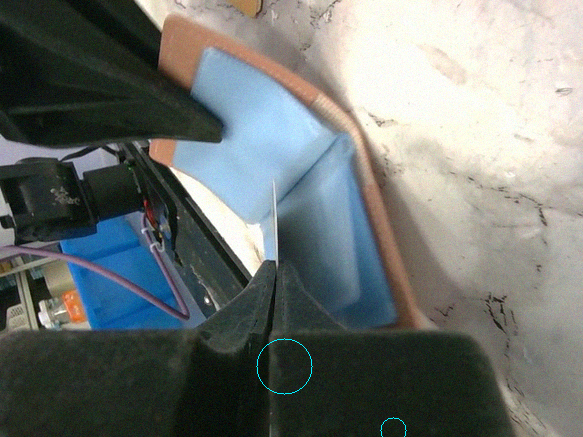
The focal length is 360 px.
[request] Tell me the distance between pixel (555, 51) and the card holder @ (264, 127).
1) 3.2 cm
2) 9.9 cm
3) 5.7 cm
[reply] 2)
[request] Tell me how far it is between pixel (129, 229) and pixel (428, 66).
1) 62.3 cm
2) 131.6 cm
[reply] 1)
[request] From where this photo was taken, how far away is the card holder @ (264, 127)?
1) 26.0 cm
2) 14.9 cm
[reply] 2)
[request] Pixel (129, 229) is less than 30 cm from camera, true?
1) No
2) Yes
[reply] 1)
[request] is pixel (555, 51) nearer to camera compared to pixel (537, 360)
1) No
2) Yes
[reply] 2)
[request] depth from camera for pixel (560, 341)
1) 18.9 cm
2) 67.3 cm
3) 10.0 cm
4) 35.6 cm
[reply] 3)
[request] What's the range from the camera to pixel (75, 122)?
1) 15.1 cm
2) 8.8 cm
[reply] 1)
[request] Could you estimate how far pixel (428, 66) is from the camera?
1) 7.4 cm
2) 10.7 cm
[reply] 2)
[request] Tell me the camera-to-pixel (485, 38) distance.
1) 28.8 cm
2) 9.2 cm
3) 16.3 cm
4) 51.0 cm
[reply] 2)
